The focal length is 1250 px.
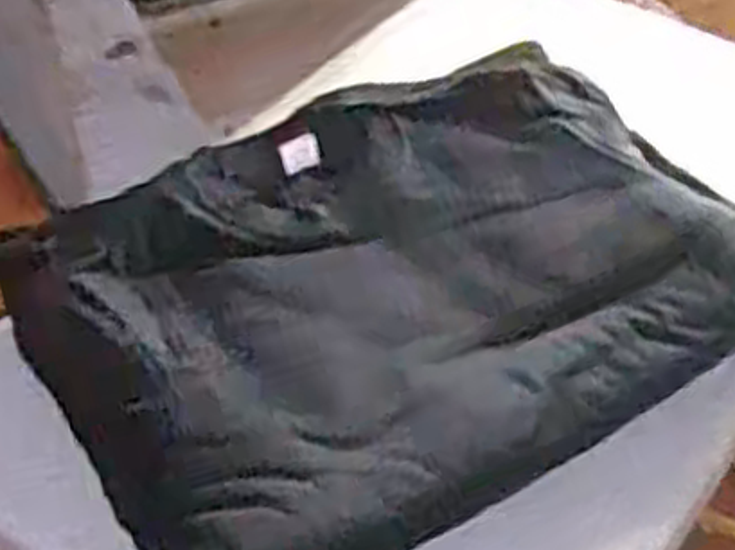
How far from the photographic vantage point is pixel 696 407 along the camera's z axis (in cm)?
84.2

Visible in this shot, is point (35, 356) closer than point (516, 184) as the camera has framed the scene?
Yes

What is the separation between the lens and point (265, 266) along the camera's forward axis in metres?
0.877

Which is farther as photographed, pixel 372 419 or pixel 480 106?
pixel 480 106

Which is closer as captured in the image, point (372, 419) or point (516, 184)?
point (372, 419)

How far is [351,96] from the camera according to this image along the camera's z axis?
1.028m

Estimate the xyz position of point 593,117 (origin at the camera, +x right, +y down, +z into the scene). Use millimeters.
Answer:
(181, -126, 992)

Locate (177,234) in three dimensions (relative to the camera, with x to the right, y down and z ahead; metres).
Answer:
(-0.134, -0.029, 0.906)

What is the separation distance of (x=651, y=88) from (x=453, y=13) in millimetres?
257

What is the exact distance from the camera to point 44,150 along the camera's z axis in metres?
1.301

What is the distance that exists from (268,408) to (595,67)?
74.5cm

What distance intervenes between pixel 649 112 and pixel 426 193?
1.737 ft

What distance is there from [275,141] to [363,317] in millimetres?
186

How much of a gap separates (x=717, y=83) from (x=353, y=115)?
588 mm

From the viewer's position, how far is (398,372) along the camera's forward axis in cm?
82.1

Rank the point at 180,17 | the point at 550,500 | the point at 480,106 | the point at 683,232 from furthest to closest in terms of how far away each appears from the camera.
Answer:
the point at 180,17 > the point at 480,106 > the point at 683,232 > the point at 550,500

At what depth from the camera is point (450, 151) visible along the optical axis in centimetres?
98.7

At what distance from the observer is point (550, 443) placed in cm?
80.0

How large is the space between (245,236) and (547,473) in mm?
272

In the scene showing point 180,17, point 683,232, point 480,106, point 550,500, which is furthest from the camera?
point 180,17

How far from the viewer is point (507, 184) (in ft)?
3.132

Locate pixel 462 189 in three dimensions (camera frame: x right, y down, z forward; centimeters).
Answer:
(7.2, -6.5, 95.1)

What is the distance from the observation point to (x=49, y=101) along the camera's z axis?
4.174 ft
